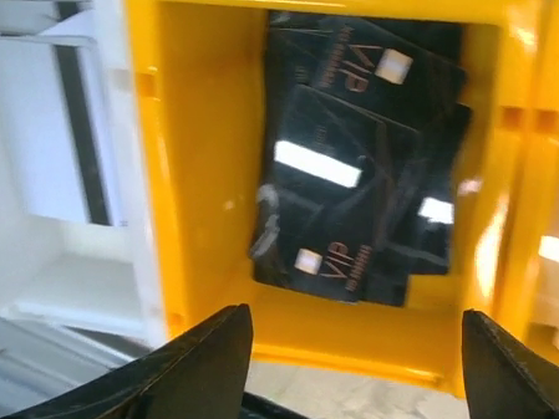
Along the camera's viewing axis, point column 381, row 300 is 0.25 m out.
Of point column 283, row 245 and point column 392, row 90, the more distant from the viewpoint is point column 283, row 245.
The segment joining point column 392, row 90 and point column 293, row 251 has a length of 0.09 m.
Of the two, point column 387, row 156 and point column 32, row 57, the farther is point column 32, row 57.
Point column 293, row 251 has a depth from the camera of 0.25 m.
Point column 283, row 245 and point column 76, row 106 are 0.11 m apart.
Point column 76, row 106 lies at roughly 0.26 m from the camera.
